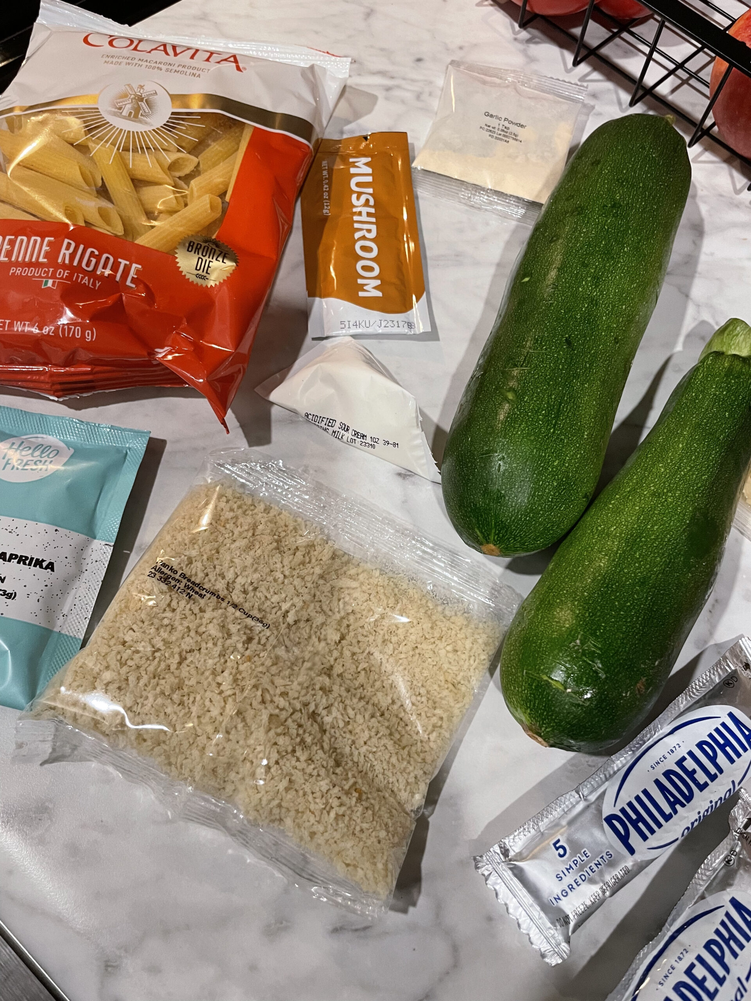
closest to lens, the surface at (x=103, y=710) or the penne pasta noodle near (x=121, y=191) = The surface at (x=103, y=710).
the panko breadcrumbs bag near (x=282, y=674) observed depth = 38.9 centimeters.
sensor-to-green zucchini near (x=565, y=340) distance = 40.7 centimeters.
